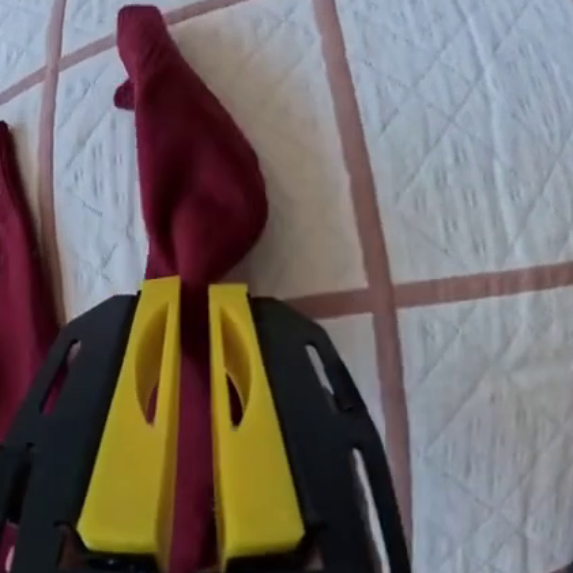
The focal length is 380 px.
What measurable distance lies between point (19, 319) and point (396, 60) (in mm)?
245

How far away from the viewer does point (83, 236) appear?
0.597 feet

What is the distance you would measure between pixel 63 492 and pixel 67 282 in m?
0.154

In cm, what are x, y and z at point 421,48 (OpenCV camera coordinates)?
(7.4, -12.2, 17.5)

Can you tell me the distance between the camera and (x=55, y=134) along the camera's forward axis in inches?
7.35

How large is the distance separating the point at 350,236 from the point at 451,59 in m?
0.111

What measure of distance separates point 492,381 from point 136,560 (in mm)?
169

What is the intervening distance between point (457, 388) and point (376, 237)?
78mm

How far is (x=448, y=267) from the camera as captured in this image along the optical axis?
0.170m

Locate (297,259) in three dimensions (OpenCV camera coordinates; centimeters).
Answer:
(0.5, -1.2, 17.5)

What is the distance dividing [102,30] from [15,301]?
175mm

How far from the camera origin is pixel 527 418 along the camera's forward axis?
16.4cm

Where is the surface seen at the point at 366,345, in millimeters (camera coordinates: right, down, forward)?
(37, 26, 171)

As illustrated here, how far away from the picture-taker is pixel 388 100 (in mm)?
175

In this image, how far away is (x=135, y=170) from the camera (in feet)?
0.589

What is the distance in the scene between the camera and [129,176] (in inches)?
7.14

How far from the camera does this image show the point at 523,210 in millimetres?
168

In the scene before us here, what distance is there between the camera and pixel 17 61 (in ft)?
0.630
